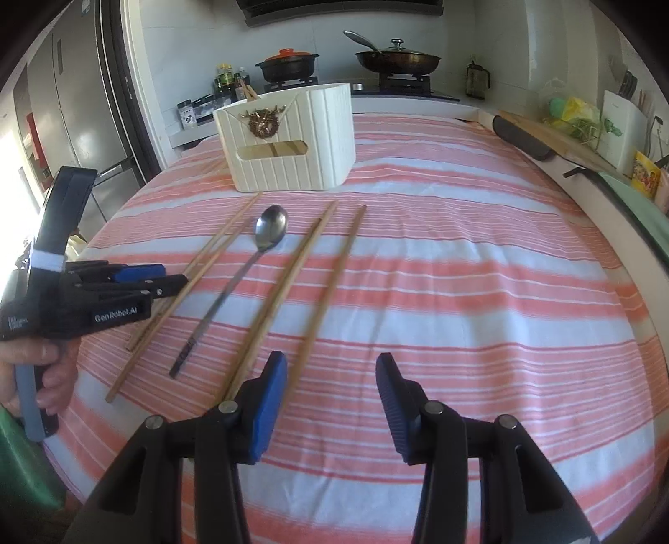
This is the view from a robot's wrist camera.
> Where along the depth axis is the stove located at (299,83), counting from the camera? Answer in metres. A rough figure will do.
Its depth is about 0.75 m.
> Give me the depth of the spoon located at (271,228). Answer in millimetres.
Depth: 226 mm.
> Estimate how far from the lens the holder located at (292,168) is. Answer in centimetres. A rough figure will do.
I'd estimate 28 cm.
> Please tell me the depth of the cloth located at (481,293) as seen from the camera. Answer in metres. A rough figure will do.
The camera is 0.17 m from the cloth located at (481,293).
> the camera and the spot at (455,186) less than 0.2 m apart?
No
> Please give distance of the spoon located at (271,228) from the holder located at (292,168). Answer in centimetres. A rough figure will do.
Roughly 10 cm in a straight line.
